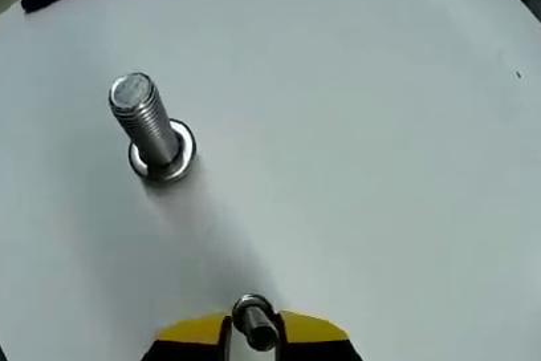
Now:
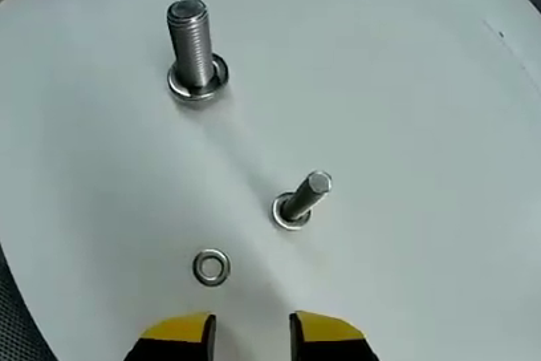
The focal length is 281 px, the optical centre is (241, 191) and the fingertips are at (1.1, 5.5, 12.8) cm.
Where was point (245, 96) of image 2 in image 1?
[221, 159]
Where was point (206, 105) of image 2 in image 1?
[174, 182]
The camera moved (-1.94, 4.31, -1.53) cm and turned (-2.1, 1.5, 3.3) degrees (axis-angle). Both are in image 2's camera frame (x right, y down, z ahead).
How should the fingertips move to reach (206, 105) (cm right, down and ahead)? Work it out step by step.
Match in image 1: (174, 182)
Lens distortion: small
Corrected for the turn = (174, 182) rotated by (2.1, -1.5, -3.3) degrees = (165, 176)
Parallax in y = 176 − 105 = 71 px
Pixels from centre = 176 − 191 = -15 px
Depth = (focal length × move down − pixels from centre × move ahead) / parallax = (281 × 4.31 − (-15) × (-1.53)) / 71 = (1211.11 − 22.95) / 71 = 1188.16 / 71 = 16.7 cm
Right of the camera ≈ -2.2 cm
Down from the camera ≈ -5.3 cm
From the fingertips = (right, down, depth) − fingertips = (-2.2, -5.3, 16.7) − (1.1, 5.5, 12.8) = (-3.3, -10.8, 3.9) cm
Would the fingertips close on that exact spot? no
